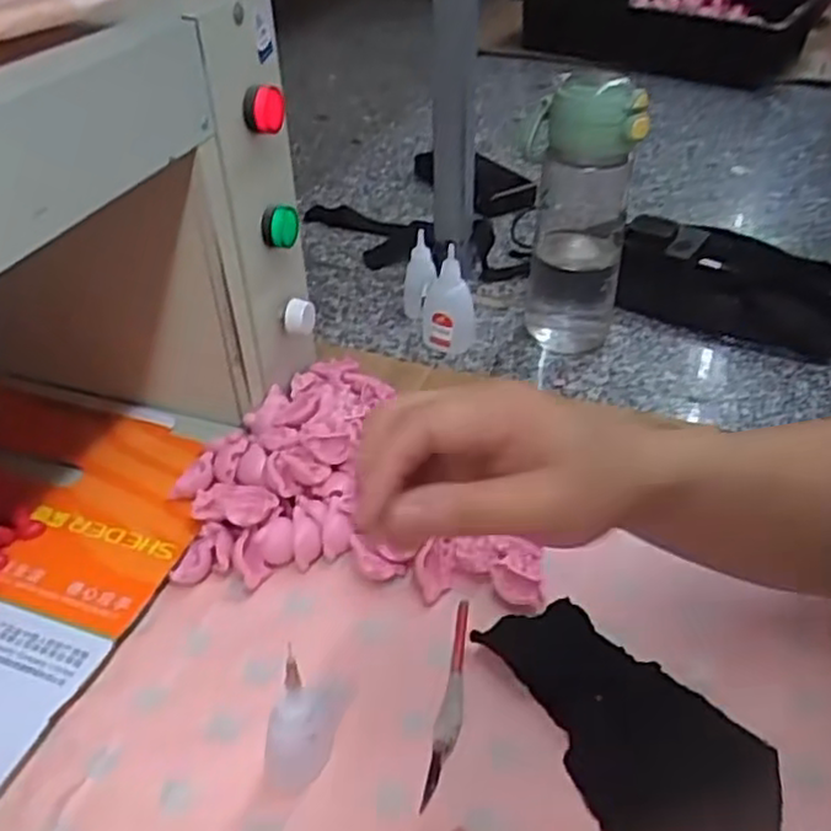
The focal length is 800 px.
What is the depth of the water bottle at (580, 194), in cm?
64.4
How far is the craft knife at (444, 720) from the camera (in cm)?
42.1
